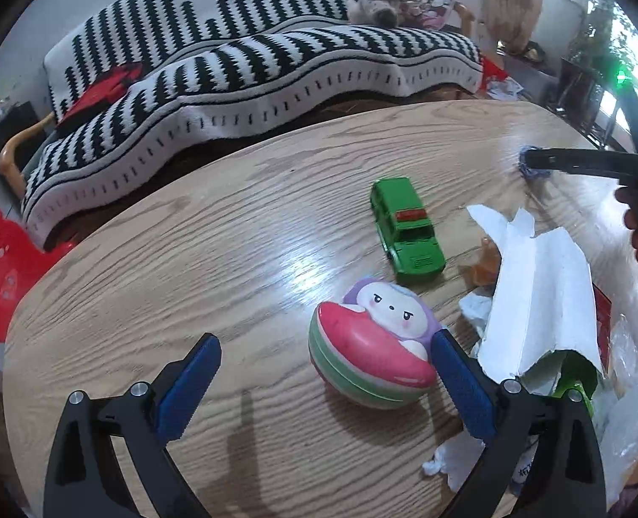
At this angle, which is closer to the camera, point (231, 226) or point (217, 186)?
point (231, 226)

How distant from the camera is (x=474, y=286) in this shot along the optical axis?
0.496 feet

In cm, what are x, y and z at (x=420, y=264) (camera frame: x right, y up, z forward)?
(6.1, -0.3, 14.8)

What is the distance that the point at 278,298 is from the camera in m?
0.160

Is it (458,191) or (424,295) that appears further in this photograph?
(458,191)

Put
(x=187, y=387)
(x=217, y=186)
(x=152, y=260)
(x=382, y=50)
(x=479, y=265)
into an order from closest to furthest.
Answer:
(x=187, y=387)
(x=479, y=265)
(x=152, y=260)
(x=217, y=186)
(x=382, y=50)

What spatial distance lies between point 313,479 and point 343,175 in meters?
0.222

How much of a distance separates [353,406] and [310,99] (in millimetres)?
652

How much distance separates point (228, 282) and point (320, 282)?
63 millimetres

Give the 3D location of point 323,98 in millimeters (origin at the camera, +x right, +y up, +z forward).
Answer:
(9, 410, 572)

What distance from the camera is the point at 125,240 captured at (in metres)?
0.203

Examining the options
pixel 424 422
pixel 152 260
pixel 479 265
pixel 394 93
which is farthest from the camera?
pixel 394 93

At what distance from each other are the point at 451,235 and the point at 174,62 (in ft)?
3.350

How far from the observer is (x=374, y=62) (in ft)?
1.758

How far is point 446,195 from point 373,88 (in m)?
0.578

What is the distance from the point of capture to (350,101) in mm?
606

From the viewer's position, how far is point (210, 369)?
97 mm

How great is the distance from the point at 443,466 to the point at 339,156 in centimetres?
25.4

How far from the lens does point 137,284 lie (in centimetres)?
17.4

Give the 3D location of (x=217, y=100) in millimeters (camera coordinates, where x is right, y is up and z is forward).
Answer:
(-228, 355, 471)

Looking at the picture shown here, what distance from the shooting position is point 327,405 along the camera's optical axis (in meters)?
0.123

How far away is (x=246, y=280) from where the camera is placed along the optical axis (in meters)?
0.168

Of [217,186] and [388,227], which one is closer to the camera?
[388,227]
